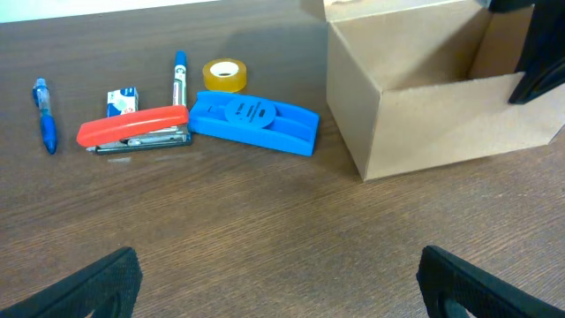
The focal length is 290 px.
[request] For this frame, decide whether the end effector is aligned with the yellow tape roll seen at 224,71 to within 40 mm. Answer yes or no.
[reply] no
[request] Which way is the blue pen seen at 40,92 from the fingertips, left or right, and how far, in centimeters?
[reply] The lateral shift required before the jaws line up with the blue pen seen at 40,92 is 28.0 cm to the left.
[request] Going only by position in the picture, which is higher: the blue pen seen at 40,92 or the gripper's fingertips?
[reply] In the picture, the blue pen seen at 40,92 appears higher than the gripper's fingertips.
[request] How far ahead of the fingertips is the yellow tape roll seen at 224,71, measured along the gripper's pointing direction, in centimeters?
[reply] In the pointing direction, the distance still to close between the jaws and the yellow tape roll seen at 224,71 is 30.5 cm.
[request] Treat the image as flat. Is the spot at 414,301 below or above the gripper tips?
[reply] In the image, the spot at 414,301 is below the gripper tips.
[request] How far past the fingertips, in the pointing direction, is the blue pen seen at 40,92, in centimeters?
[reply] Projected onto the approach axis, the distance from the fingertips to the blue pen seen at 40,92 comes to 25.6 cm.
